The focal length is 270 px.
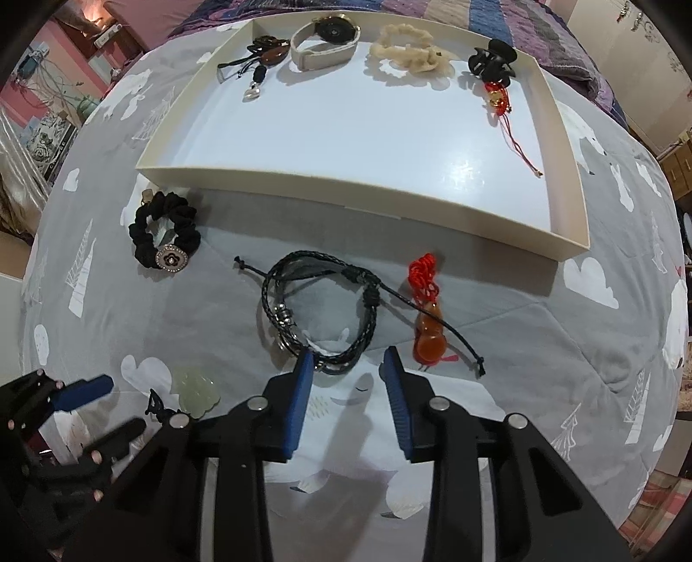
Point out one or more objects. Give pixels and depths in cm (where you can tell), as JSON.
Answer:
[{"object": "black braided bracelet", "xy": [320, 302]}, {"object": "white tray", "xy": [346, 194], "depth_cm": 14.4}, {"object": "orange gourd charm", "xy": [428, 333], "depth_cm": 14.4}]

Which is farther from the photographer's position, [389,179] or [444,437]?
[389,179]

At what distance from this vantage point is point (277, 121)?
0.178 m

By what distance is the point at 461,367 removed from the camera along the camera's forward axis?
14.3cm

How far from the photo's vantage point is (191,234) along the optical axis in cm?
15.4

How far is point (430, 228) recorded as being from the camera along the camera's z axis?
158 mm

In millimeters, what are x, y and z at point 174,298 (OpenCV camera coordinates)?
(-121, 11, 159)

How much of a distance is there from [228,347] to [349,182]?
0.394 feet

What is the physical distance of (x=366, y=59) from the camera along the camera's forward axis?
189mm

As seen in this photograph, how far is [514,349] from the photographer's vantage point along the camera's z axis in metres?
0.143

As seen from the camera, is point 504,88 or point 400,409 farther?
point 504,88

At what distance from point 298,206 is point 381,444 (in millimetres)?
156

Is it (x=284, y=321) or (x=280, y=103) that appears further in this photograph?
(x=280, y=103)

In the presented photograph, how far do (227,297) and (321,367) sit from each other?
0.073 meters

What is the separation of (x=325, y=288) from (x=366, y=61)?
21.9 centimetres

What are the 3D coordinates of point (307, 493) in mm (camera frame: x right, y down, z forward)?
(-25, 137, 133)

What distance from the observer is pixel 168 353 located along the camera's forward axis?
0.153 meters

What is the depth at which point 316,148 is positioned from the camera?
0.562ft
